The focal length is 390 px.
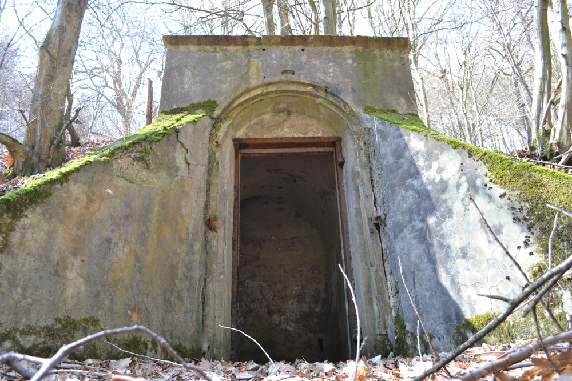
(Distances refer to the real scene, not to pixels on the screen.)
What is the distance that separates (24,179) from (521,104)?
1471 centimetres

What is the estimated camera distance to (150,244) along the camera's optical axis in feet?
14.4

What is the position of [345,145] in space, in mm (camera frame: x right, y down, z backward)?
(912, -696, -6078)

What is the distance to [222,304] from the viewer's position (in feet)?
16.1

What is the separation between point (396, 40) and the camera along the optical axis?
6.32 m

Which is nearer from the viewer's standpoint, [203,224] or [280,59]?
[203,224]

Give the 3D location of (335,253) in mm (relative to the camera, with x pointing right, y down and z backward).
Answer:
(1111, 1413, -8859)

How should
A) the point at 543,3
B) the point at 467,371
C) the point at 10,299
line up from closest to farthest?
the point at 467,371, the point at 10,299, the point at 543,3

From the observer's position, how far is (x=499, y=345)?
11.6ft

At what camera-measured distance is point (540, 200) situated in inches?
147

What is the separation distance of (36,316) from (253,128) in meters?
4.01

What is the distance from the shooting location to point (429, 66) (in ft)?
67.6

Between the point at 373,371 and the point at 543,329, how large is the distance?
4.80 ft

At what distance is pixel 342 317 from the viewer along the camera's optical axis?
8.07m

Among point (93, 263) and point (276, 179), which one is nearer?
point (93, 263)

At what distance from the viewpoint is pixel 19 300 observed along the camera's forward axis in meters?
3.24

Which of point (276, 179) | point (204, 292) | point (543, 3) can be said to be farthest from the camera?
point (276, 179)

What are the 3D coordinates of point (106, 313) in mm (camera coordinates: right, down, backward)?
(-1712, 1180, -3768)

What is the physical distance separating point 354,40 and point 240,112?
2.20 meters

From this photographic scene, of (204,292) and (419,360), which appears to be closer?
(419,360)

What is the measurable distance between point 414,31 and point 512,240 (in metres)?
10.8

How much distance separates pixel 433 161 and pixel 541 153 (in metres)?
1.92

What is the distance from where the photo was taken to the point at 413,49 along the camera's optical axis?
496 inches
